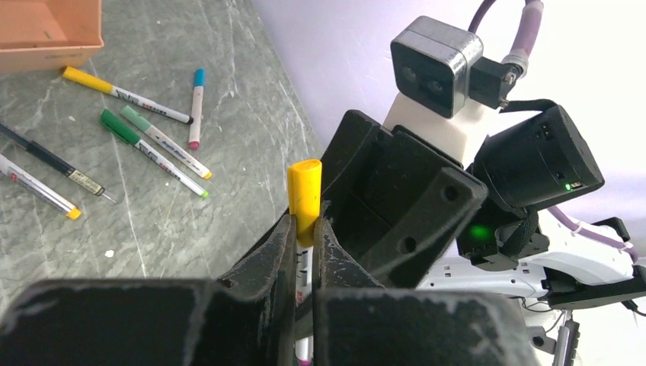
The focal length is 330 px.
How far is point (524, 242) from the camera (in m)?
0.28
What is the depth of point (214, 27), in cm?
51.8
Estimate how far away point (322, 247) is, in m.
0.10
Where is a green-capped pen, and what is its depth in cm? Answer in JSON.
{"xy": [110, 121], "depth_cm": 32.6}
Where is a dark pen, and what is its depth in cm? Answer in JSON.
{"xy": [32, 146], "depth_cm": 26.7}
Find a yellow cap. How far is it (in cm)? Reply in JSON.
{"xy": [72, 74], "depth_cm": 30.5}
